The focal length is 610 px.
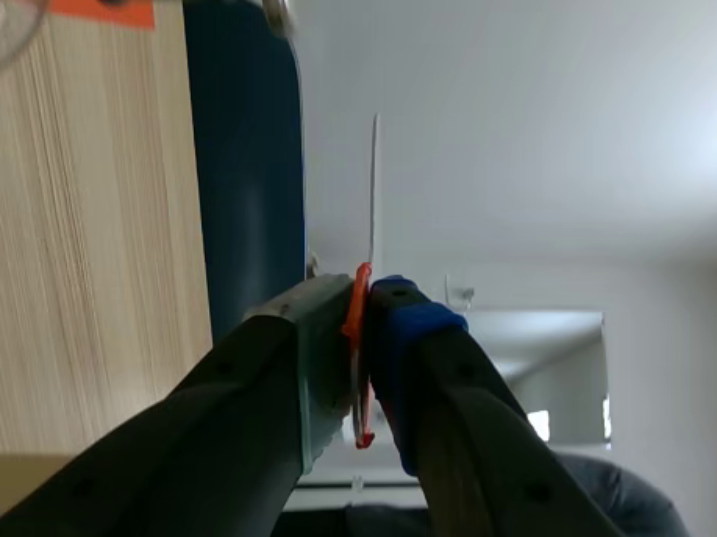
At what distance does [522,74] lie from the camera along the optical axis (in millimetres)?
1534

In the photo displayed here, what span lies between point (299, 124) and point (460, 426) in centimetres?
56.9

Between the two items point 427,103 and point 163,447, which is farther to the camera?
point 427,103

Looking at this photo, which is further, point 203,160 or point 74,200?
point 203,160

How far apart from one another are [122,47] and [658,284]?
112.82 inches

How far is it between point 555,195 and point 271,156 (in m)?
1.78

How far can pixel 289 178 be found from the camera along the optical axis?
62.8 centimetres

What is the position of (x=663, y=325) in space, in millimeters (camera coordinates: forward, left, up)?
(2720, -1423, -266)

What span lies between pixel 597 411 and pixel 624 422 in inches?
5.05

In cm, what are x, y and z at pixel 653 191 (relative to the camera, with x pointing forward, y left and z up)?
(208.5, -105.0, 27.7)

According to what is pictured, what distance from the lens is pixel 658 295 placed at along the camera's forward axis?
2761mm

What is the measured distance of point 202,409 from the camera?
0.257ft

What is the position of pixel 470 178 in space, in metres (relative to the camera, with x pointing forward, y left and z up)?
(2.114, -0.393, 0.312)

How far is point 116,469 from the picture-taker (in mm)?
68

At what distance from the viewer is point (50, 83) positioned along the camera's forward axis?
12.31 inches

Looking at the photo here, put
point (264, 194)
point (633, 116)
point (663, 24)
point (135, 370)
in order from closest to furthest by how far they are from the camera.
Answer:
point (135, 370) < point (264, 194) < point (663, 24) < point (633, 116)

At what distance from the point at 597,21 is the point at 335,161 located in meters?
0.97

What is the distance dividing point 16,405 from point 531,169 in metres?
1.91

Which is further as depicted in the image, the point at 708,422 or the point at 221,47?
the point at 708,422

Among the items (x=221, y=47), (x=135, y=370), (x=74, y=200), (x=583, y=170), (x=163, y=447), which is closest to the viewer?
(x=163, y=447)

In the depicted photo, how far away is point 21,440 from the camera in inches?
11.67

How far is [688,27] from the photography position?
1.32 m

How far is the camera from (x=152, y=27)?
426mm
